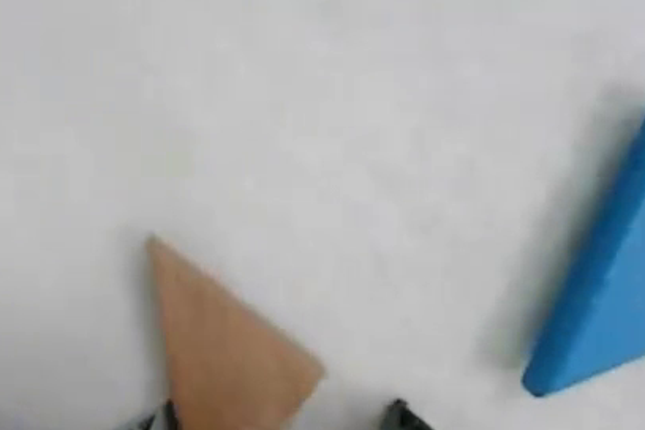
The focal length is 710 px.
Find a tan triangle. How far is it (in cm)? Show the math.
Location: (225, 375)
Endpoints: (168, 382), (312, 353)
Span in pixels = √((312 - 168)² + (382 - 353)²) = 147 px
Physical span ≈ 2.5 cm
Depth = focal length · physical span / span in pixels = 710 · 2.5 / 147 = 12.1 cm
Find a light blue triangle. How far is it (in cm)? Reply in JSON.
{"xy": [644, 263], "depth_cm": 10.9}
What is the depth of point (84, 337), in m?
0.127
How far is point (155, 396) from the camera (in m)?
0.129
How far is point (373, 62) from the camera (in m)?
0.111
